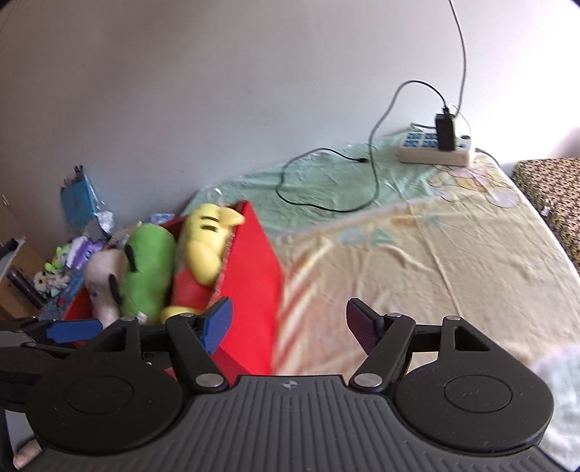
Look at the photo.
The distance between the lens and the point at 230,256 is 10 in.
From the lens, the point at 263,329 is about 11 in away.
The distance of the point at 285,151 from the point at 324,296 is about 18 in.
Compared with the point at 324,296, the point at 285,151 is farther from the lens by 14 in.
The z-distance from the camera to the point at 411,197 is 17 in.
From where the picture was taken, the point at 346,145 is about 26 in away.
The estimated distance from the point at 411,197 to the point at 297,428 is 17 in.
